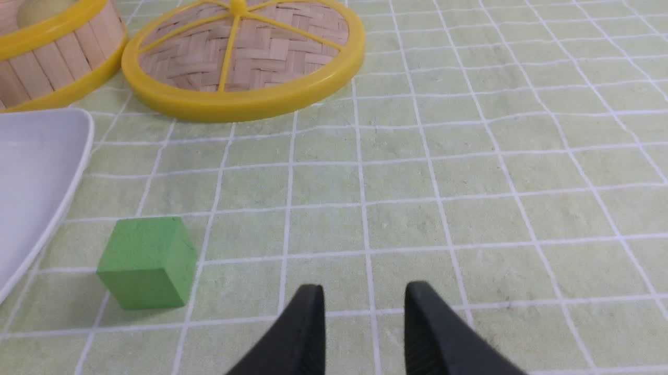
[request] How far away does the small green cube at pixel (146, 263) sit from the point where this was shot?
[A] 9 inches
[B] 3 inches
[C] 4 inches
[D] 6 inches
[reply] [A]
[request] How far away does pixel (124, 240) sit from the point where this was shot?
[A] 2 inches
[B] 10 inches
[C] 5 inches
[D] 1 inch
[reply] [B]
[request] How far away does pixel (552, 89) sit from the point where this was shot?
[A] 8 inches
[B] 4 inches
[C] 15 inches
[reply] [C]
